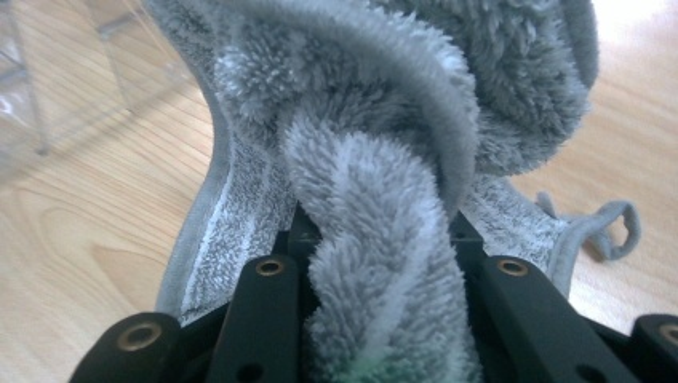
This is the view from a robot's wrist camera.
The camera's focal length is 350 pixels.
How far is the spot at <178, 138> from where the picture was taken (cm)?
20.7 cm

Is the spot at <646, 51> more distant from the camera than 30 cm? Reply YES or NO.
NO

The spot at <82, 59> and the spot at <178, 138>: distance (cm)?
10.5 cm

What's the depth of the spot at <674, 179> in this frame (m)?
0.172 m

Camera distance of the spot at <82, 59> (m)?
0.237 m

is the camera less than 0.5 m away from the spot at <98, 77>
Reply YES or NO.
YES

